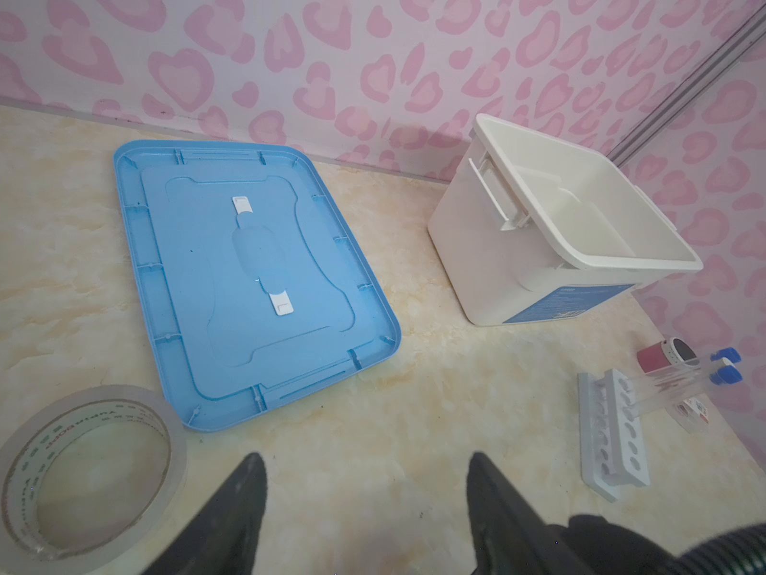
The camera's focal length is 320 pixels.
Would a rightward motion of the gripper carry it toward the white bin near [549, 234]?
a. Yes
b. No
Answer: a.
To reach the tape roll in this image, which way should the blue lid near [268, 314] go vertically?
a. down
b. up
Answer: a.
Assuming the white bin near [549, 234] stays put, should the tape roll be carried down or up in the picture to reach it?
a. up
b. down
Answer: a.
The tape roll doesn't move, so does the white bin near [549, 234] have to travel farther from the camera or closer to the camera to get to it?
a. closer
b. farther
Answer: a.
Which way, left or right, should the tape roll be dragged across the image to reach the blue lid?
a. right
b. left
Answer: a.
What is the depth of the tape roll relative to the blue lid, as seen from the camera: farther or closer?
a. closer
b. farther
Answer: a.
